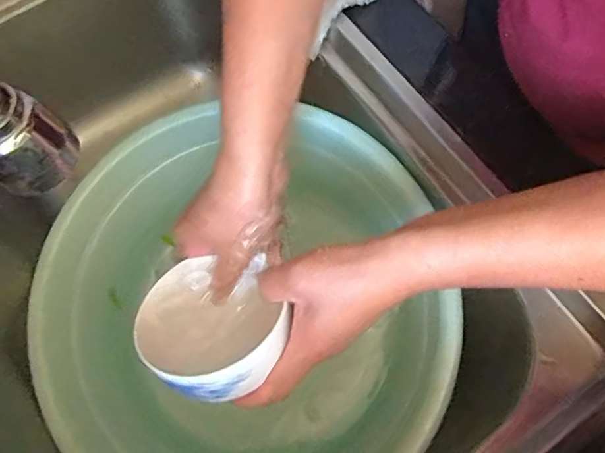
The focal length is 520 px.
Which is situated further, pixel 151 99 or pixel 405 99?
pixel 151 99

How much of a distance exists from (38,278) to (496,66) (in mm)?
489

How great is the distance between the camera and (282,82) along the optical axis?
12.47 inches

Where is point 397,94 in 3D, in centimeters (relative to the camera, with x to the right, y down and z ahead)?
(8.2, -11.4, 45.2)

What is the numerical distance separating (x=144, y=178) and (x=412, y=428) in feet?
1.137

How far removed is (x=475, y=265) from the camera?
28.7 cm

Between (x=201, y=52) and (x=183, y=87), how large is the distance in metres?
0.055

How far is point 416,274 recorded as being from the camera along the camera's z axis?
0.989 feet

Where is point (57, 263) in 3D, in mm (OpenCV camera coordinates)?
(-230, 34, 490)

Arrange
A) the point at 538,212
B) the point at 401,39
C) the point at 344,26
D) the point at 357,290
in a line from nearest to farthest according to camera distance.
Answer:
the point at 538,212 < the point at 357,290 < the point at 344,26 < the point at 401,39

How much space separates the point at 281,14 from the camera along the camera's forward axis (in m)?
0.296

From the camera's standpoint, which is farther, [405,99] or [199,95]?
[199,95]

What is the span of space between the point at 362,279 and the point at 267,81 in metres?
0.130

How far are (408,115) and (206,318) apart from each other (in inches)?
9.46

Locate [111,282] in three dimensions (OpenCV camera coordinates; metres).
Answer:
(-0.202, 0.059, 0.550)

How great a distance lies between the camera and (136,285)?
1.891 feet

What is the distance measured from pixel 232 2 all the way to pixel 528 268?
223mm

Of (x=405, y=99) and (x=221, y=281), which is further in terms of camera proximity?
(x=405, y=99)

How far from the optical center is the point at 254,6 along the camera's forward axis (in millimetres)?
296

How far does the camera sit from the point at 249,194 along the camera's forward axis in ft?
1.102

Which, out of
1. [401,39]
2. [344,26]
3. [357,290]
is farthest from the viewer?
[401,39]

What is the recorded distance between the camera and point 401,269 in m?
0.302

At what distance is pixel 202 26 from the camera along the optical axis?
62.1 cm
